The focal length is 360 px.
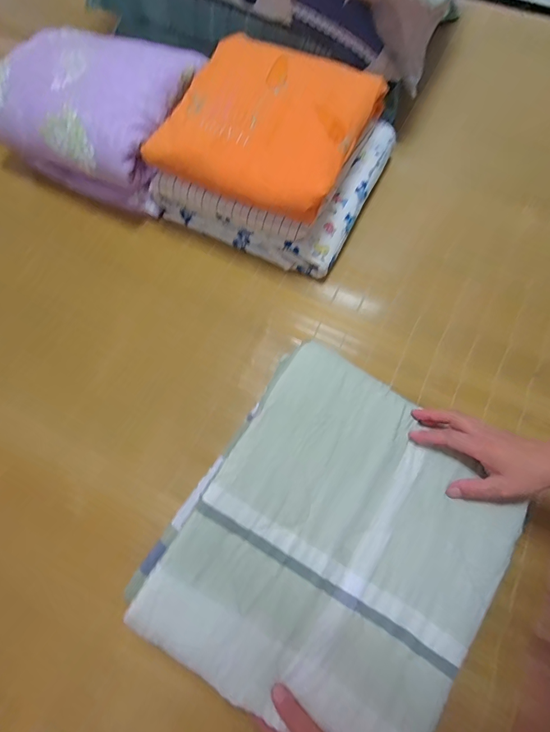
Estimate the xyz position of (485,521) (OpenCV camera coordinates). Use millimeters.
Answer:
(246, 182, 424)

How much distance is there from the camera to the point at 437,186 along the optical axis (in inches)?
28.01

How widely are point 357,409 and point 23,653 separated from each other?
0.555m

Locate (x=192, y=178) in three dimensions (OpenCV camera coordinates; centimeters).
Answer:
(-13.2, -30.1, 58.1)

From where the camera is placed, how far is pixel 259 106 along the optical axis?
580 mm

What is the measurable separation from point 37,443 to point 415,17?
913mm

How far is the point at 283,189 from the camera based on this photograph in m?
0.531

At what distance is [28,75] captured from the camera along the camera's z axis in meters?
0.648

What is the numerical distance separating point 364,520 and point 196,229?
0.586m

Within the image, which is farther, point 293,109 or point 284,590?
point 293,109

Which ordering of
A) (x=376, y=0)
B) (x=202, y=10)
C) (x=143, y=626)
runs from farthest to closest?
1. (x=202, y=10)
2. (x=376, y=0)
3. (x=143, y=626)

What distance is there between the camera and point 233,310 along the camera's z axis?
631 mm

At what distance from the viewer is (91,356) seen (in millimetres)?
624

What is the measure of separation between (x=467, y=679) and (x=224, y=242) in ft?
2.483

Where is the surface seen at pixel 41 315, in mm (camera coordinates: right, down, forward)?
(-420, -91, 651)

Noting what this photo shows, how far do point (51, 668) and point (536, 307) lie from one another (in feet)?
3.028

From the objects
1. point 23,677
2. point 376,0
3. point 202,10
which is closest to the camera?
point 23,677

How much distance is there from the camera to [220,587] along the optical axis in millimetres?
399

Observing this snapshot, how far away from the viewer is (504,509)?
1.397 ft

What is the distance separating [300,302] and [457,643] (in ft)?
1.641

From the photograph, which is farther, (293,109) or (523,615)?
(293,109)

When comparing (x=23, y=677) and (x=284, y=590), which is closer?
(x=284, y=590)

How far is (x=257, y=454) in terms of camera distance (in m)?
0.431
